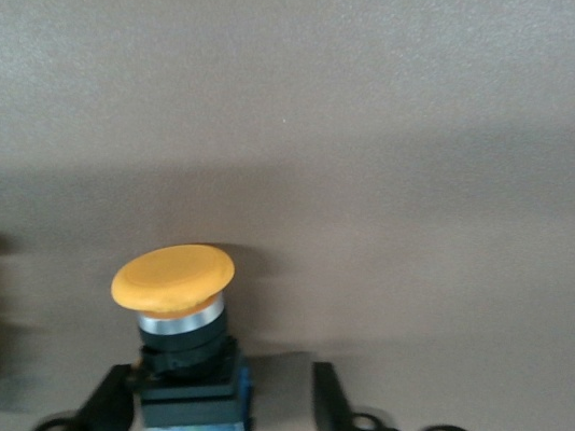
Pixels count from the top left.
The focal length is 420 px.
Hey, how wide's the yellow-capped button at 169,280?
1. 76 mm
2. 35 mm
2
